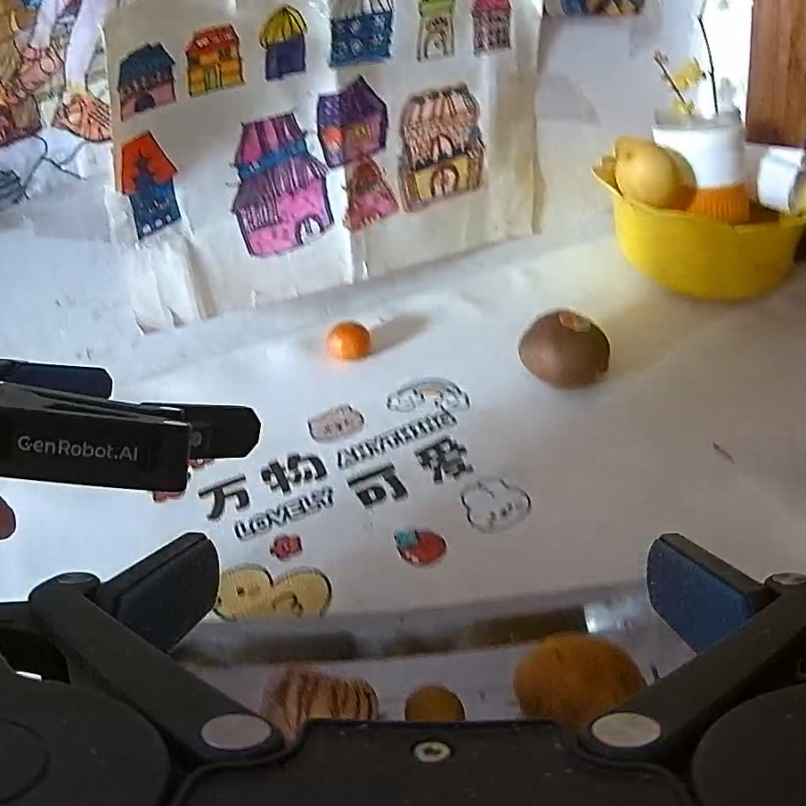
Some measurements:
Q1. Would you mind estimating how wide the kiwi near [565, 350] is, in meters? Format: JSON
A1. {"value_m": 0.061}

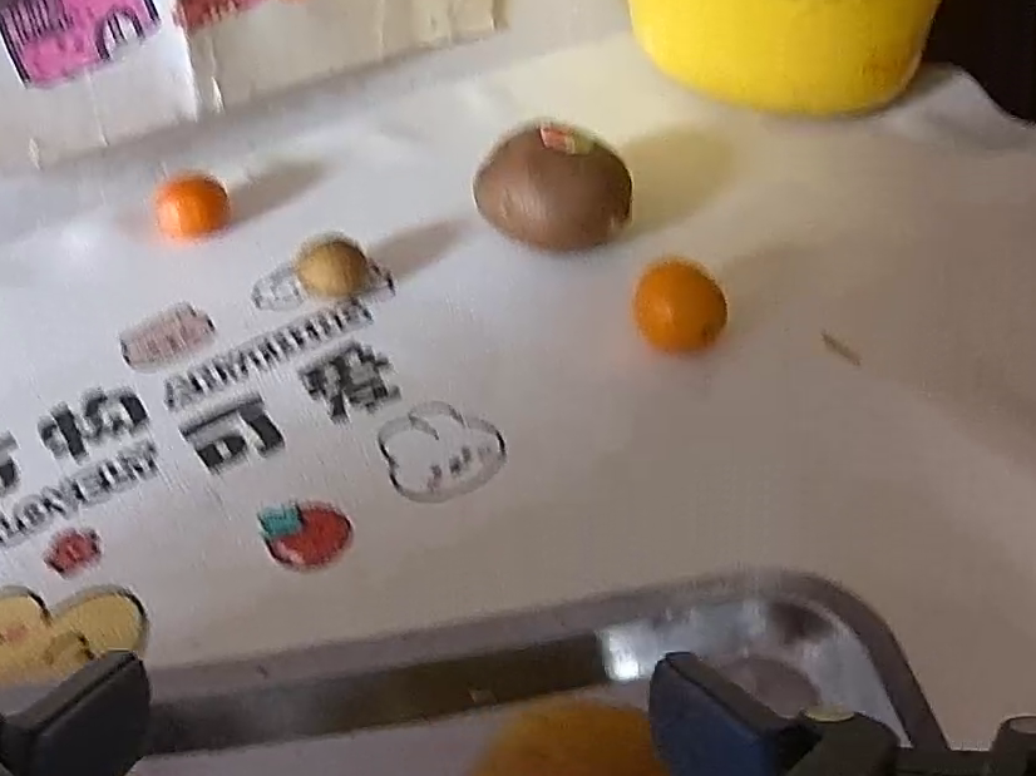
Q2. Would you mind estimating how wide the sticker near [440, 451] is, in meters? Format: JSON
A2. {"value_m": 0.039}

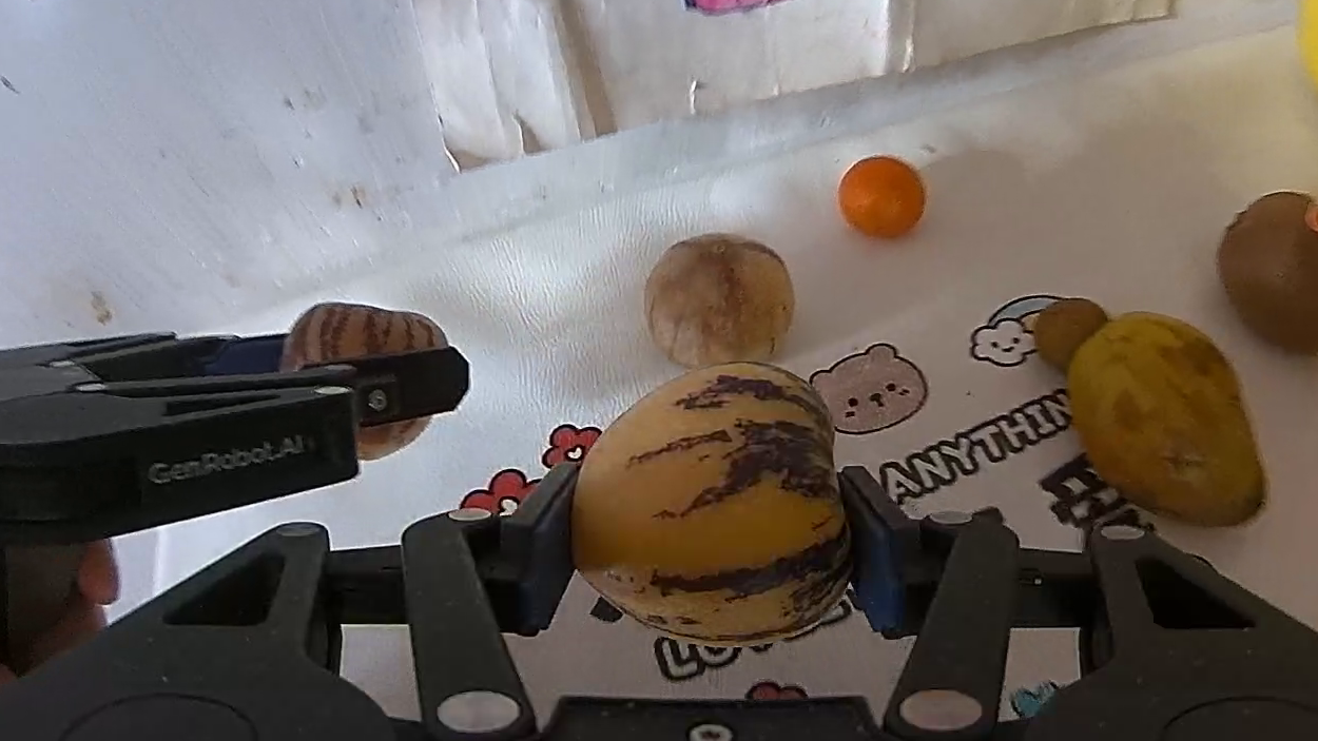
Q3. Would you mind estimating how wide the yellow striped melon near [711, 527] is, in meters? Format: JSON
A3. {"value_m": 0.041}

